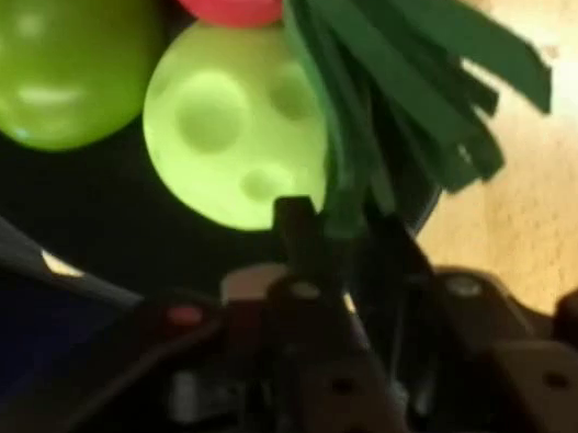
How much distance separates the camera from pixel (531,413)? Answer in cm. Depth: 9.3 cm.
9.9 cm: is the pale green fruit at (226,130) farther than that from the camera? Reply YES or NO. YES
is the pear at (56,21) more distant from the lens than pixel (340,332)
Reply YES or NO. YES
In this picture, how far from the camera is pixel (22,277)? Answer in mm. 1955 mm, roughly.
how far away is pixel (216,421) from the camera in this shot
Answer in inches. Somewhere near 4.7 in.
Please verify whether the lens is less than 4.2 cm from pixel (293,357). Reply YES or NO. NO
